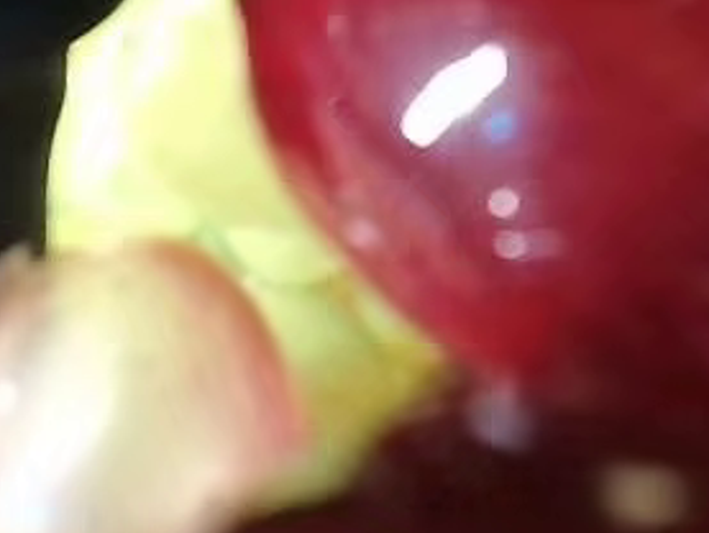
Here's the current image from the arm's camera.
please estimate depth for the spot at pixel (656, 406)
Around 7.6cm.
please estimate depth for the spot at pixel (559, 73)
Around 7.9cm.
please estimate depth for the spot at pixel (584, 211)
Around 7.8cm.
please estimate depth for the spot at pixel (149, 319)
Around 8.0cm.
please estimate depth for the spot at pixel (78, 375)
Around 7.7cm.
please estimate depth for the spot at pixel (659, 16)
Around 7.8cm.
